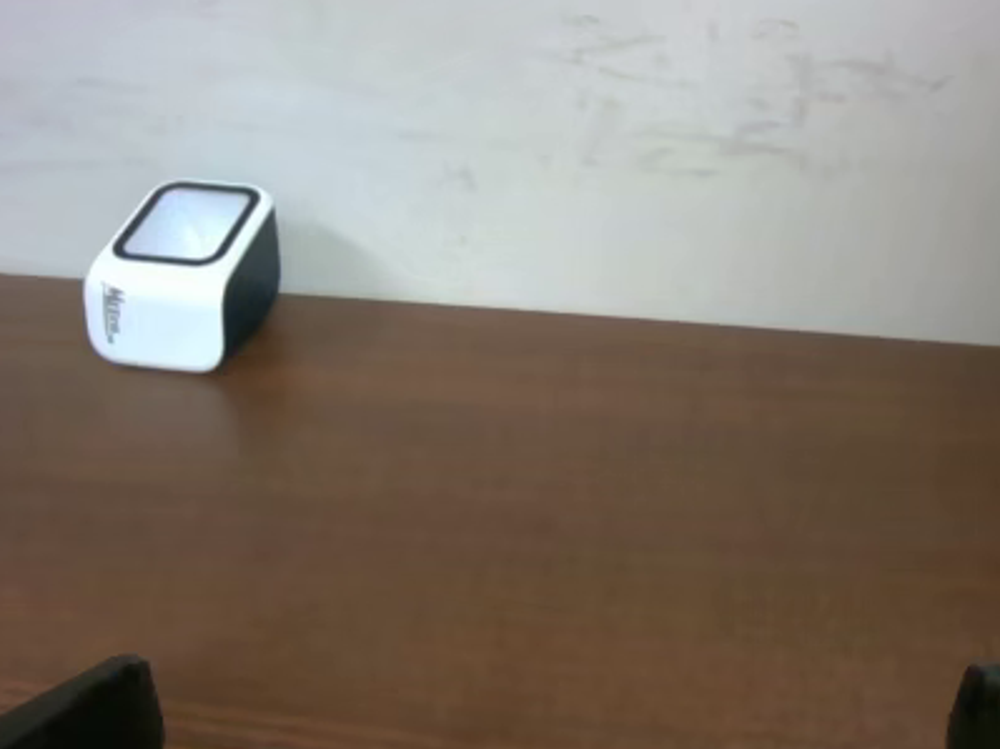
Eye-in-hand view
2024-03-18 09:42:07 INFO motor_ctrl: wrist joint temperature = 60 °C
### I'd like the distance from the camera to the scanner at pixel (186, 274). (Unit: mm) Reply in plain English.
Roughly 493 mm.

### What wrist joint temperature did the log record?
The log recorded a wrist joint temperature of 60 °C.

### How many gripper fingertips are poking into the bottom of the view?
Two fingertips.

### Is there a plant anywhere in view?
No, there isn't.

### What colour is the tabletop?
The tabletop is brown.

### Hey, how wide's the scanner at pixel (186, 274) (mm)? Reply in plain English.
About 120 mm across.

